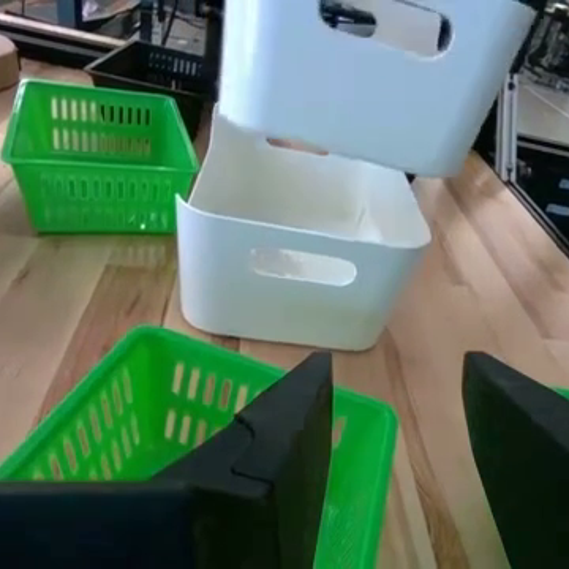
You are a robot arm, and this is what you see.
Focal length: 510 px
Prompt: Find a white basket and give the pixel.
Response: x=362, y=71

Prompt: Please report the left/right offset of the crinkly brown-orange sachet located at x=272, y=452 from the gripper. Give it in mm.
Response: No crinkly brown-orange sachet in this image

